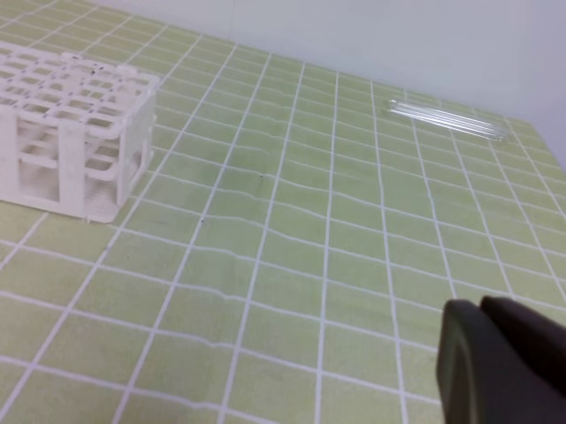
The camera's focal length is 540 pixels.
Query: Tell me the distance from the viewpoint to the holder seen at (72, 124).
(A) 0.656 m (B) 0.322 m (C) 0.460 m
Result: (B) 0.322 m
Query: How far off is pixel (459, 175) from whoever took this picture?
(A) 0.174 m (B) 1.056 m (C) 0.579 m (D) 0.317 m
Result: (C) 0.579 m
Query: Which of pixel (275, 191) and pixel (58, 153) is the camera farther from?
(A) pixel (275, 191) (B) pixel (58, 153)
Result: (A) pixel (275, 191)
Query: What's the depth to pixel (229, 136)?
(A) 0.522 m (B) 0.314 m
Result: (A) 0.522 m
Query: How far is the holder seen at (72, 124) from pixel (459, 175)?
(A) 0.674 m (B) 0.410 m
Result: (B) 0.410 m
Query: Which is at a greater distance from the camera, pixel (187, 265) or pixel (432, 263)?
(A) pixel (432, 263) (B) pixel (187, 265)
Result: (A) pixel (432, 263)
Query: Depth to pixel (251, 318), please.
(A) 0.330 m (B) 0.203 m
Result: (A) 0.330 m
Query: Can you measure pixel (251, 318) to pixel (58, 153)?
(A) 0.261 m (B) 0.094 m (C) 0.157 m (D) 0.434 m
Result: (C) 0.157 m
